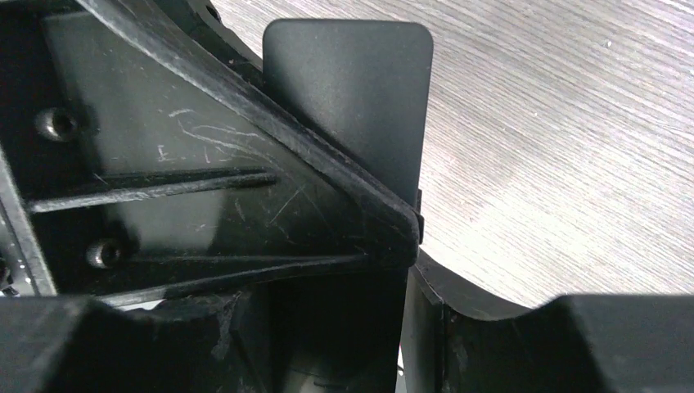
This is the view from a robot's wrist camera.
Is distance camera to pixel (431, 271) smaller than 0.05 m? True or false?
False
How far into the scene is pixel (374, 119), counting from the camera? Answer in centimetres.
Approx. 7.9 cm
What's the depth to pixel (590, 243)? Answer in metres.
Approx. 0.240 m
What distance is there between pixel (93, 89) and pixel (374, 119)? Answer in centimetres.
Approx. 6.1 cm
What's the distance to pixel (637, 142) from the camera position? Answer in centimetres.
Approx. 21.3 cm
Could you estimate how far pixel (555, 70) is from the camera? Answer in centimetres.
Approx. 21.9 cm
